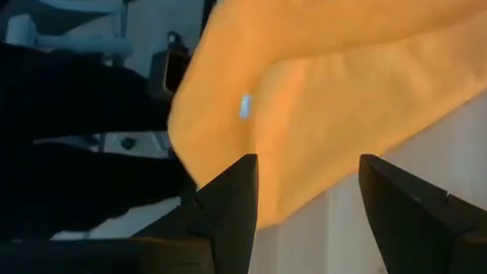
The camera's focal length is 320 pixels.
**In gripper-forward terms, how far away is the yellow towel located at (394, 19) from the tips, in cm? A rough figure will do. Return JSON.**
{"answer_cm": 16}

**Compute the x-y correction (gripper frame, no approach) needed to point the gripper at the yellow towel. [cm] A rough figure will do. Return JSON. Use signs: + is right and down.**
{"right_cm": 7, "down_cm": -4}

